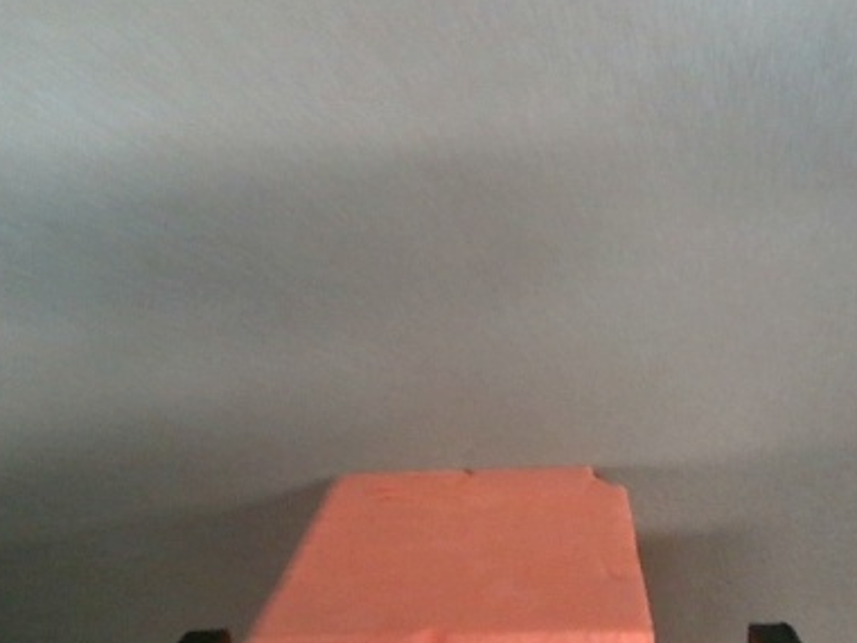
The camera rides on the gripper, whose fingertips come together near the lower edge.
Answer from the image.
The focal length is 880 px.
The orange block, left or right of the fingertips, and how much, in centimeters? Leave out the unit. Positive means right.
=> -0.4
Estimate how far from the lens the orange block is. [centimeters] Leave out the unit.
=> 12.5
